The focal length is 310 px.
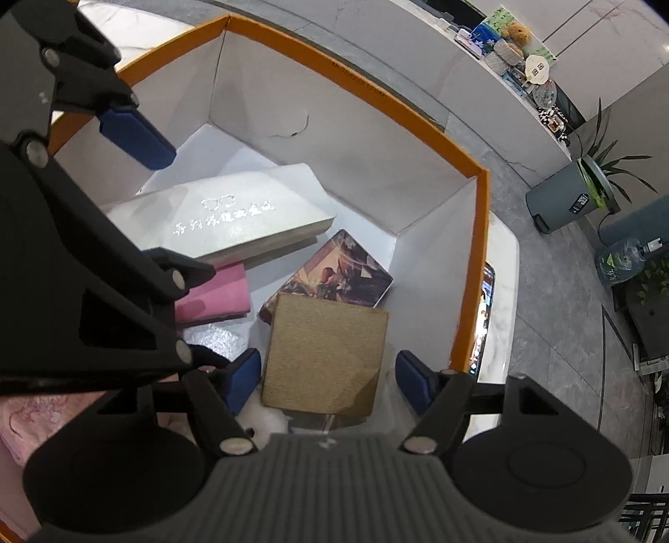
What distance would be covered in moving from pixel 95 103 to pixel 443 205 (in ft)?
0.752

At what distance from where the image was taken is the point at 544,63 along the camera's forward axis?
3.080 ft

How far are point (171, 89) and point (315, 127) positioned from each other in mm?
107

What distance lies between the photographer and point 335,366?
0.429ft

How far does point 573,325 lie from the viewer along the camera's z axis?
118.1 cm

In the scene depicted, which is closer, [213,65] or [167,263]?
[167,263]

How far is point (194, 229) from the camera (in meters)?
0.161

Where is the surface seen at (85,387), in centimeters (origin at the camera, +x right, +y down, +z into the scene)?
(-5.2, 2.2, 4.9)

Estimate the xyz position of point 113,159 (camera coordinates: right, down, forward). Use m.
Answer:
(-0.128, -0.073, 0.143)

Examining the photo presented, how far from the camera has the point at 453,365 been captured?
131 mm

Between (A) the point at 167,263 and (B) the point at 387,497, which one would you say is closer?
(B) the point at 387,497

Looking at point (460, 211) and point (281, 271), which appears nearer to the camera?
point (460, 211)

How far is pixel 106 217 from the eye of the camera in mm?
66

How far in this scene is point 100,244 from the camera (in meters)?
0.063

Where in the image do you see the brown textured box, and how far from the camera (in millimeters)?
(326, 355), 131 millimeters

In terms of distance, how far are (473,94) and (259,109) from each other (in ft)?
4.430

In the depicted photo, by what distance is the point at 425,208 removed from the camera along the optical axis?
24.1 cm

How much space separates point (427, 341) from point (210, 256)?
0.125 meters
